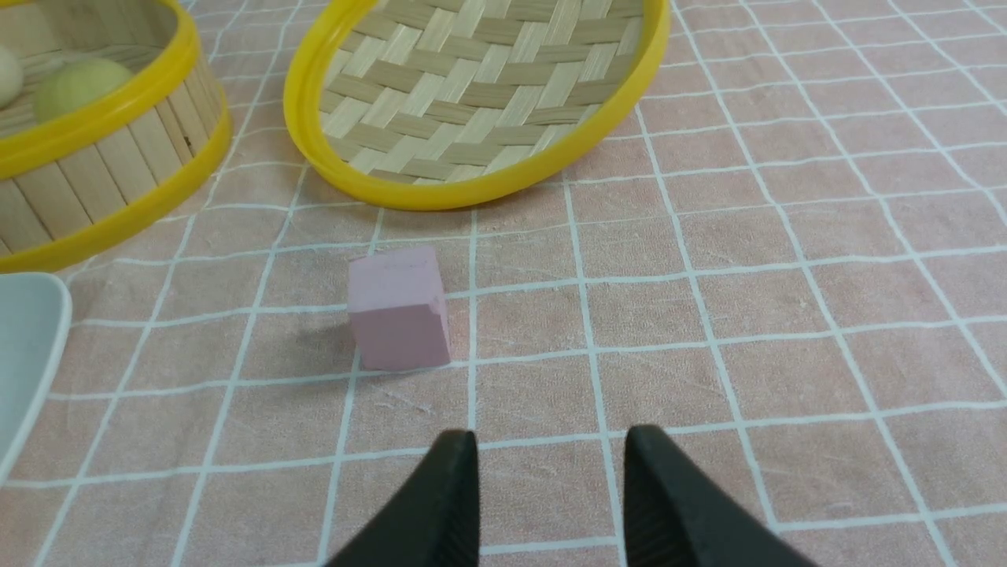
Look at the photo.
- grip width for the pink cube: 0.04 m
